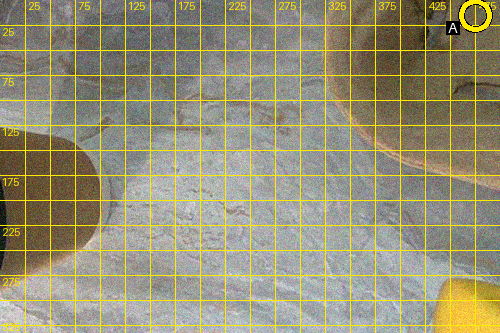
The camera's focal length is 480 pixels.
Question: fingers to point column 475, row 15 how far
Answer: I estimate 5.7in.

